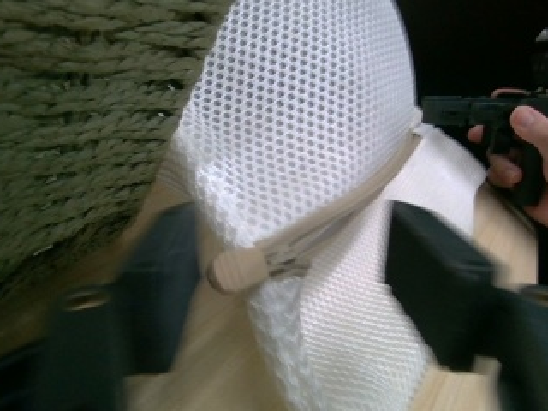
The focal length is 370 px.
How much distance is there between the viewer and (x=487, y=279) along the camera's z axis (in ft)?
0.230

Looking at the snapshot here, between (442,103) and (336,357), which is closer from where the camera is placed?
(336,357)

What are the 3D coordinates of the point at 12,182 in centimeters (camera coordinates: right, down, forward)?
(-5.9, -0.5, 8.1)

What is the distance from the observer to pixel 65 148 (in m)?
0.086

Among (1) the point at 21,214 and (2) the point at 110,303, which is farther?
(1) the point at 21,214

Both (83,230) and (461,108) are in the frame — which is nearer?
(83,230)

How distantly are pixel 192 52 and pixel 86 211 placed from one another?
58 millimetres

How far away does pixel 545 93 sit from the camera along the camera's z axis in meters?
0.345

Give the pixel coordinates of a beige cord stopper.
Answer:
[237,271]

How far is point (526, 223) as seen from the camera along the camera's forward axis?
0.390 meters

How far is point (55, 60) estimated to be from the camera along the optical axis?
0.068m

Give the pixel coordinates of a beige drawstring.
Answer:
[357,194]

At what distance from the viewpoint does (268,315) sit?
12.9cm

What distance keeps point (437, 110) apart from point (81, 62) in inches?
14.33

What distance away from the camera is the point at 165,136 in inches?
4.37

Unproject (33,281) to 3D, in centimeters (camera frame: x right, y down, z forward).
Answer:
(-7.9, 2.5, 11.7)

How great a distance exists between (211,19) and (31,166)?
5.5 cm

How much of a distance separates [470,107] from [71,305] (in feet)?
1.276

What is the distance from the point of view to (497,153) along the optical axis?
0.379m
